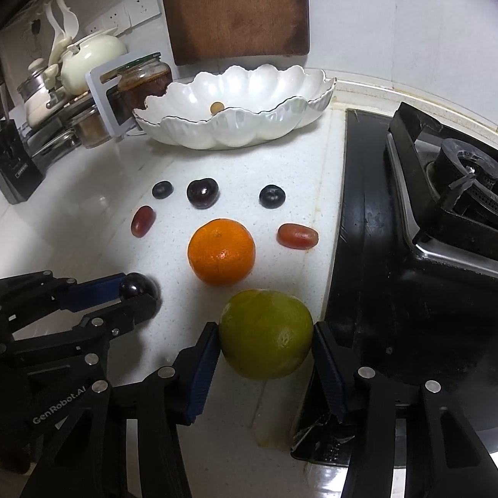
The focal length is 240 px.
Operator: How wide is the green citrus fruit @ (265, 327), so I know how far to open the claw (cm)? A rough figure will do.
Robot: 4 centimetres
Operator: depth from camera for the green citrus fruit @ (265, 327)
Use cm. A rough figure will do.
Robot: 10 centimetres
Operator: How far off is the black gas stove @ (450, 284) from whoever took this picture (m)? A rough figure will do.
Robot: 0.14 metres
